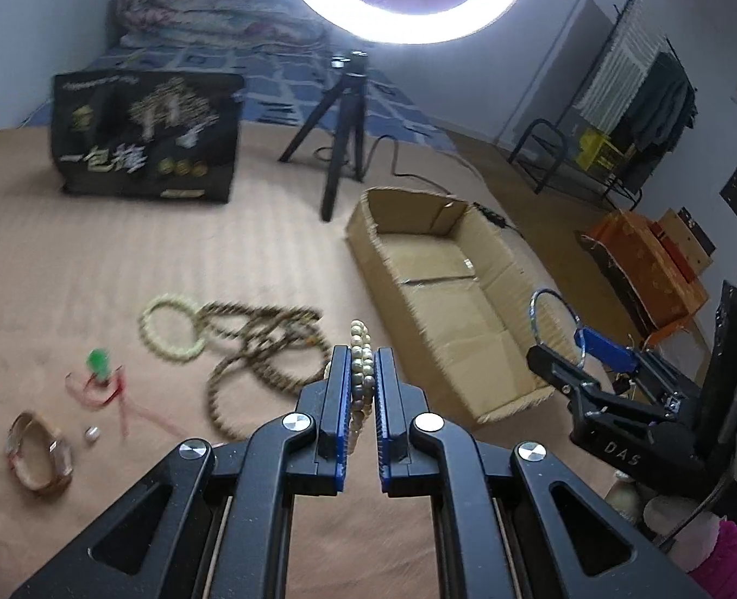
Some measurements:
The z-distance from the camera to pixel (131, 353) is 211mm.
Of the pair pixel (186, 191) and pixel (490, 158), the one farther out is pixel (490, 158).
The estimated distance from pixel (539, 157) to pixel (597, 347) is 2447mm.
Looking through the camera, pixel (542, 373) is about 180mm away.
